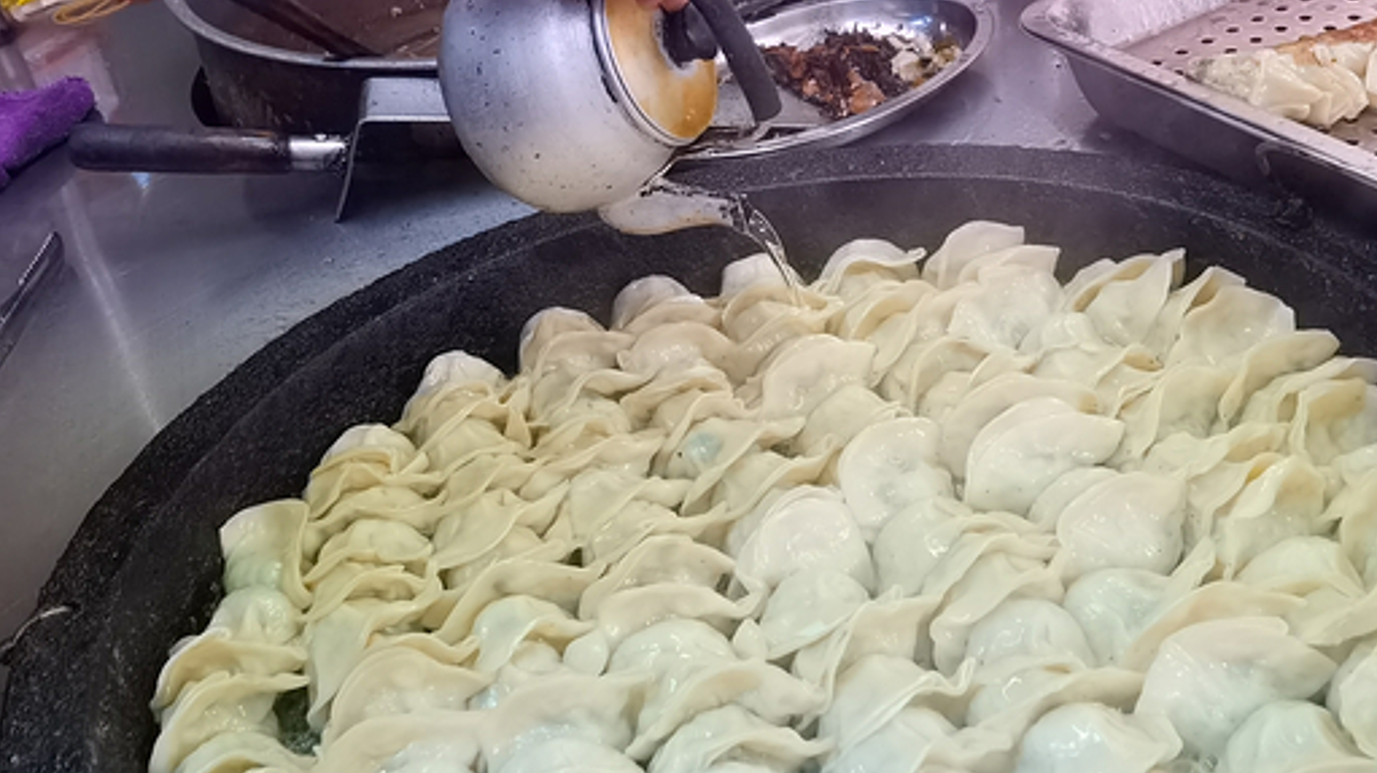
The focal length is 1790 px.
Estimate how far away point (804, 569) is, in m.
0.701
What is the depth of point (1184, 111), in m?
0.796
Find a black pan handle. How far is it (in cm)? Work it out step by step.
Location: (200, 152)
Edges: (68, 146), (343, 154)
Apparent size = √((343 − 68)² + (154 − 146)²) = 275 px
Actual size ≈ 13.4 cm
Distance = focal length × actual size / apparent size = 1790 × 13.4 / 275 = 87.2 cm
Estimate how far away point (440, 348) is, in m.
0.813
